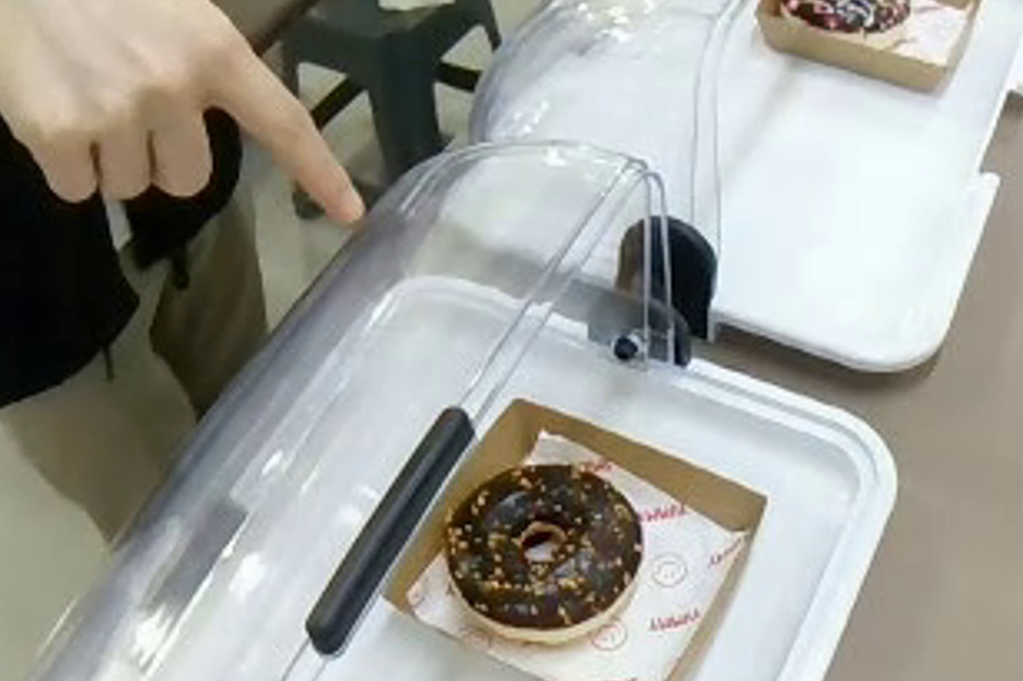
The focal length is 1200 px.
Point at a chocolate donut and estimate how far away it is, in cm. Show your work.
Pixel: (546, 543)
Opposite edges: (446, 553), (642, 553)
Size in the image = 642 - 446 = 196 px
Physical size ≈ 9.3 cm
Depth = focal length * physical size / size in the image = 1200 * 9.3 / 196 = 56.9 cm
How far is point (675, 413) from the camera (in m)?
0.626
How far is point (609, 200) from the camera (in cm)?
48.6
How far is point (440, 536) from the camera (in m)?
0.571
